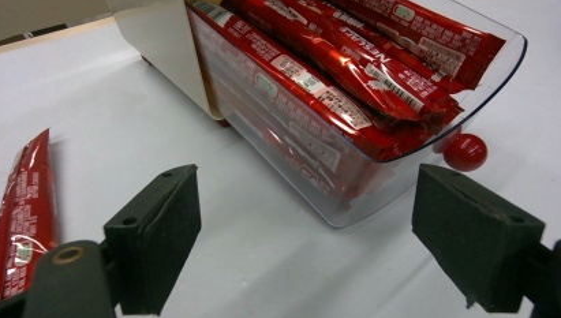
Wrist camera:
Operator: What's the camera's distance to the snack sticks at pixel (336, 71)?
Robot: ~12.7 cm
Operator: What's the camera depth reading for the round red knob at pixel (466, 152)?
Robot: ~12.7 cm
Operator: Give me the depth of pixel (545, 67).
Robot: ~23.6 cm
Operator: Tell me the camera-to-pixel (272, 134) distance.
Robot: ~14.0 cm
